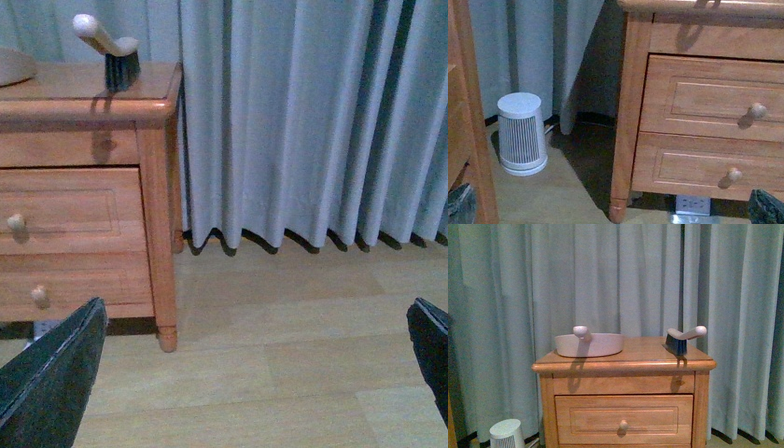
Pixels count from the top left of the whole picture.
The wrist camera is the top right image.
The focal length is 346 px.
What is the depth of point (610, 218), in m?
0.775
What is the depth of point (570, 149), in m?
1.002
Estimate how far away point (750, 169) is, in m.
0.654
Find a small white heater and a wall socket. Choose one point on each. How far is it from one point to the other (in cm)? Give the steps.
Small white heater: pixel (521, 133), depth ~ 84.6 cm
Wall socket: pixel (692, 204), depth ~ 80.5 cm
Offset across the image ~ 43.9 cm
Depth offset = 84.6 - 80.5 = 4.1 cm
Distance = sqrt(offset across the image**2 + depth offset**2) = sqrt(43.9**2 + 4.1**2) = 44.1 cm
